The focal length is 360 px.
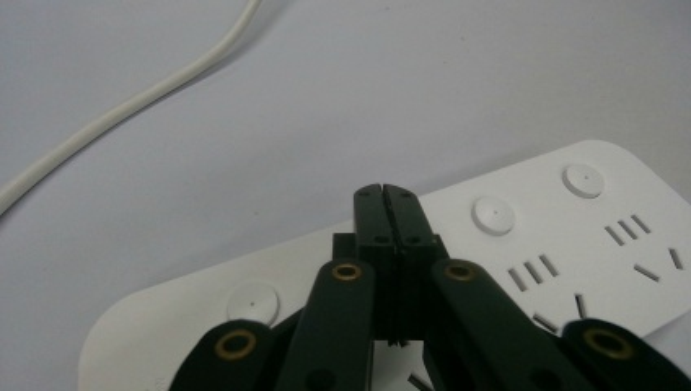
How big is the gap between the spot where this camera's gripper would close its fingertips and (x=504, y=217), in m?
0.04

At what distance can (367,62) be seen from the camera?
213 millimetres

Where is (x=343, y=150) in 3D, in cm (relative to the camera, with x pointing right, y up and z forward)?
(-0.1, 2.2, 17.5)

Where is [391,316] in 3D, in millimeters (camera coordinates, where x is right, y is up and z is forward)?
(10, -27, 79)

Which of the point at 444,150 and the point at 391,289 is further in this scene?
the point at 444,150

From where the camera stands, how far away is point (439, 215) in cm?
12.1

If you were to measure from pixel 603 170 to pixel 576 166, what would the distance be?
13 millimetres

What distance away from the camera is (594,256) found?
0.379ft

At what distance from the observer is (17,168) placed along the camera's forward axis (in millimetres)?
159

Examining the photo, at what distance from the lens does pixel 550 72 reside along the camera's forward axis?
218 millimetres

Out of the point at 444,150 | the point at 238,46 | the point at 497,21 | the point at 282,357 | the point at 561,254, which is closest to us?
the point at 282,357

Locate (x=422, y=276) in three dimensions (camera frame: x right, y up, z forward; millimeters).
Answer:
(17, -17, 76)

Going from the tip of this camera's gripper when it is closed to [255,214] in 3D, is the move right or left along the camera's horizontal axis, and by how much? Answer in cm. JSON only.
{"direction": "left", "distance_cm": 4.9}

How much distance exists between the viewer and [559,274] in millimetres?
112

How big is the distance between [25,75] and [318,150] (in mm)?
168

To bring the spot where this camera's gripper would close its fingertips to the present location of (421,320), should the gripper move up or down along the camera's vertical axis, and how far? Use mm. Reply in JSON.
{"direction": "down", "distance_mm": 20}

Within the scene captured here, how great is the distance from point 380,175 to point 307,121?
5.0cm

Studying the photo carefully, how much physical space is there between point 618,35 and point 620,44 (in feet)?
0.04

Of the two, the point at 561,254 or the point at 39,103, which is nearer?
the point at 561,254

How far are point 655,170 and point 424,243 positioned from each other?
0.17 m

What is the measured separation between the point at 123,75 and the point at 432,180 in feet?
0.58

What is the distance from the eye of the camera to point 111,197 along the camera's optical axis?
15.4 cm

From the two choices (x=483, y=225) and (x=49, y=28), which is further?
(x=49, y=28)

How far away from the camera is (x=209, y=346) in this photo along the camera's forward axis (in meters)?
0.06

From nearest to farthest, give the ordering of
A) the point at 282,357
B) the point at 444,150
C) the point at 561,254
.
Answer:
the point at 282,357 → the point at 561,254 → the point at 444,150

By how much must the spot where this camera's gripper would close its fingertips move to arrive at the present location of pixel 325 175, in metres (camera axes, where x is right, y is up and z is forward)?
(-0.019, 0.017, 0.053)

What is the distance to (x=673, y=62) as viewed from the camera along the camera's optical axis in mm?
229
